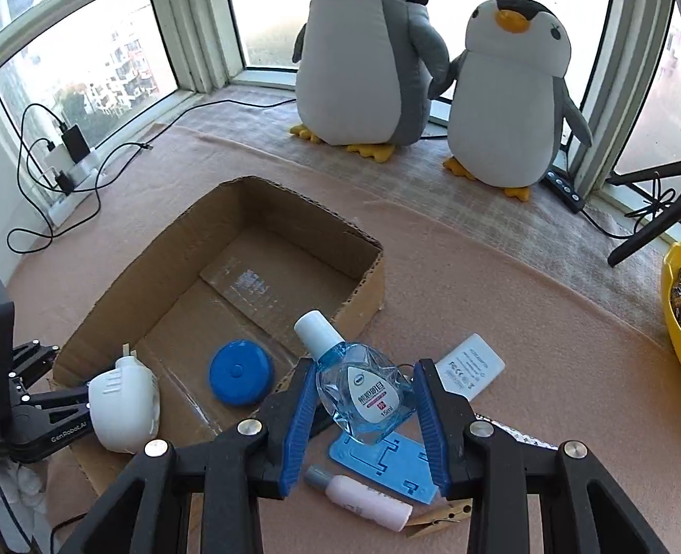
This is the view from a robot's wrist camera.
What's the depth of point (171, 253) in this frame (cm)? Roughly is fine. Just the number.
26

How far is point (621, 359) located from point (506, 267) (cm)? Roughly is fine. Just the number.
14

Estimate the distance that separates point (139, 374) and point (522, 54). [cm] Roughly is fine. Just the number.
40

Range to point (506, 267) (cm)? Roughly is fine. Just the number.
26

How far does the camera sit from point (200, 202) (cm)? Roughly is fine. Just the number.
26

